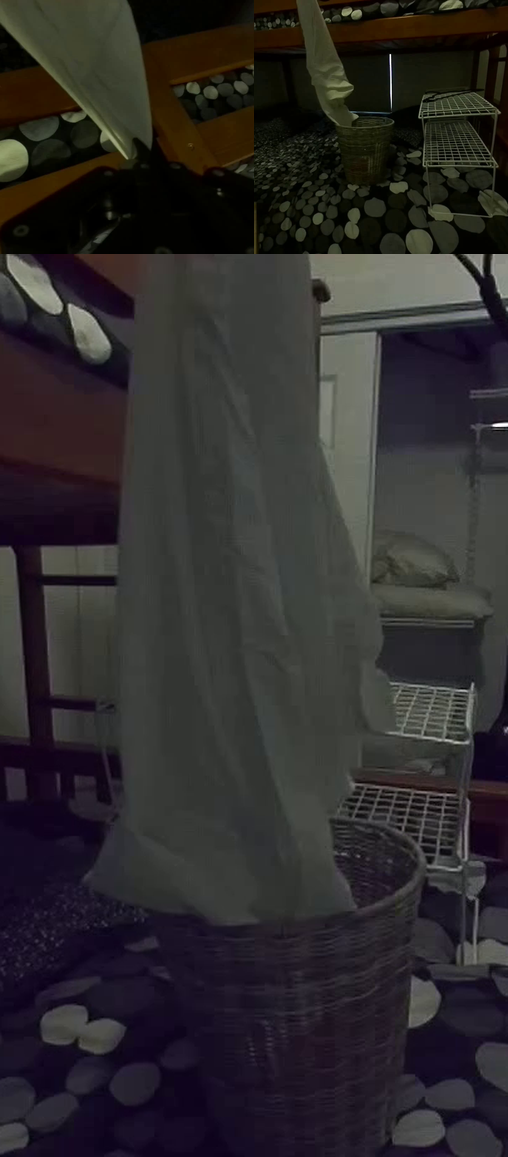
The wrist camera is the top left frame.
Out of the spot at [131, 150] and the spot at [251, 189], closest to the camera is the spot at [251, 189].
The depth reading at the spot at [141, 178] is 11.8cm.
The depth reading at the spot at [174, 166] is 13.1cm.
